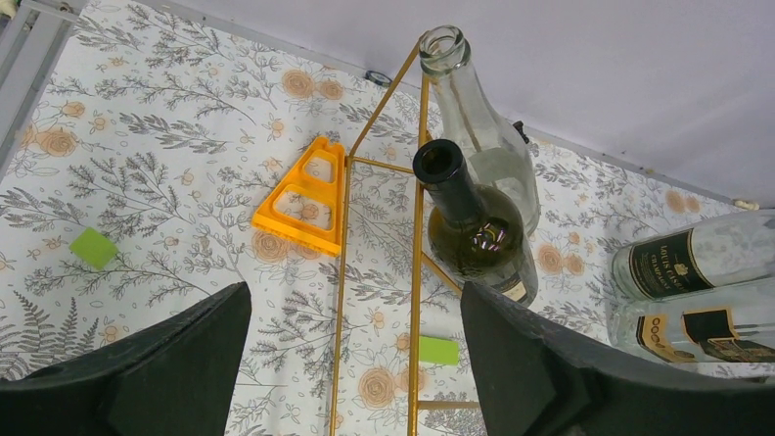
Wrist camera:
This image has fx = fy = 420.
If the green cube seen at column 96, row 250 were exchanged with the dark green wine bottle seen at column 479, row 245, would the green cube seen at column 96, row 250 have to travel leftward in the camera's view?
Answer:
No
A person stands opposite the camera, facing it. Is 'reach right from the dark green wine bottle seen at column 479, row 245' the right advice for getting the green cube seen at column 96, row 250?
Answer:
Yes
